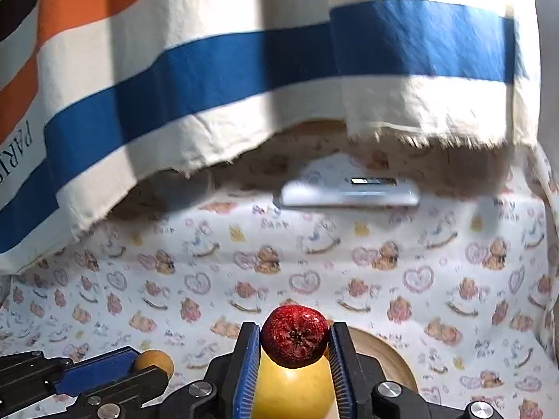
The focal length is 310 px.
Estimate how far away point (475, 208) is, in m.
0.290
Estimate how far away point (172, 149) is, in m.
0.247
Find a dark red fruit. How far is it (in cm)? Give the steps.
Pixel: (295, 330)
Endpoints: (294, 304), (294, 368)
Span in the image = 368 - 304 = 64 px
Physical span ≈ 2.6 cm
Distance from the camera = focal length · physical span / span in the image = 310 · 2.6 / 64 = 12.6 cm
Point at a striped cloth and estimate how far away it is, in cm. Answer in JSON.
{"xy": [136, 45], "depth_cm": 21.2}
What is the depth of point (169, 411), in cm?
6.5
